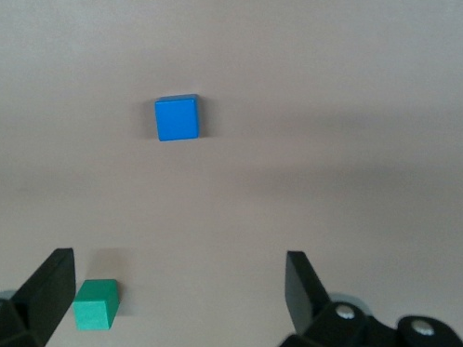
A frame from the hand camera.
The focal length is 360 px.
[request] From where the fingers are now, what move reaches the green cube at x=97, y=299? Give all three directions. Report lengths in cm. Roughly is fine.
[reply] left 14 cm, down 22 cm, forward 33 cm
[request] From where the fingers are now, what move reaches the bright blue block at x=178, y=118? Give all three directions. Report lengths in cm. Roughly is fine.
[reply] left 2 cm, up 4 cm, forward 29 cm
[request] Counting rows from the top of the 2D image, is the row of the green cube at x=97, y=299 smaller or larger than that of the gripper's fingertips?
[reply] larger
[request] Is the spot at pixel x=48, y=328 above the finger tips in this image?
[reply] no
